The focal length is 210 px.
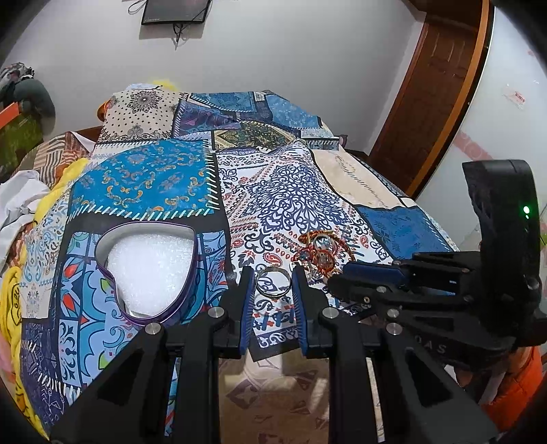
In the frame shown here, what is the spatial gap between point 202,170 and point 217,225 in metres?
0.10

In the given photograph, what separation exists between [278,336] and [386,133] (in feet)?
7.49

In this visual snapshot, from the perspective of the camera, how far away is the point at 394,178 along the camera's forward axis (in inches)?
69.79

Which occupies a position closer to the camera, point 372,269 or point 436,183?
point 372,269

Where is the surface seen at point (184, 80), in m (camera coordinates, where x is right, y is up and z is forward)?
(-0.590, 0.920, 1.069)

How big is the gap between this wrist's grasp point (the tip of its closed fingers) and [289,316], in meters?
0.03

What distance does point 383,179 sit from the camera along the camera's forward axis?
40.9 centimetres

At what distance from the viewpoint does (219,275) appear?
16.5 cm

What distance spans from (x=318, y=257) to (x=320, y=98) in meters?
1.74

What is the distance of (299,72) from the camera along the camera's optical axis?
129.6cm

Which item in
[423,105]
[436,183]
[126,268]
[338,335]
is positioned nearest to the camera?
[338,335]

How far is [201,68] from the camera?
1.05 m

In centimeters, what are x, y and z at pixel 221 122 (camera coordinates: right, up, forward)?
(-16.8, 31.4, 60.8)

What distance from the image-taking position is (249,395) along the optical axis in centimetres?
9.1

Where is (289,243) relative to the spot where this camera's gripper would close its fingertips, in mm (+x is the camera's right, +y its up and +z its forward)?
(14, 14, 61)

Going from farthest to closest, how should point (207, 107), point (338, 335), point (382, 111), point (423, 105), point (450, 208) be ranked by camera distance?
1. point (382, 111)
2. point (423, 105)
3. point (450, 208)
4. point (207, 107)
5. point (338, 335)

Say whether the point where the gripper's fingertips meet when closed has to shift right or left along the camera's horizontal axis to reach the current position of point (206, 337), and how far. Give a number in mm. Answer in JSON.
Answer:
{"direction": "left", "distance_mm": 24}

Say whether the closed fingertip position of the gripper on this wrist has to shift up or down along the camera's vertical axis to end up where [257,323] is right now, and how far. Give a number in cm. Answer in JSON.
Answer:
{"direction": "down", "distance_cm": 3.3}

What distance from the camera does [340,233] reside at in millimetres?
215

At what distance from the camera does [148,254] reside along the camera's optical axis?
0.527 feet

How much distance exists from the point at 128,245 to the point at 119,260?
18 millimetres

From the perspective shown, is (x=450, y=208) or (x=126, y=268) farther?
(x=450, y=208)

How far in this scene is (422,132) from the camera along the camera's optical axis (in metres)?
1.40

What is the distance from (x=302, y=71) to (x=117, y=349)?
5.723ft

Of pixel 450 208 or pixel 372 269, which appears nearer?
pixel 372 269

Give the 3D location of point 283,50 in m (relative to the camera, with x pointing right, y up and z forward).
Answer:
(0.063, 1.201, 1.125)

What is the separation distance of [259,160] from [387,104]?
215.5 cm
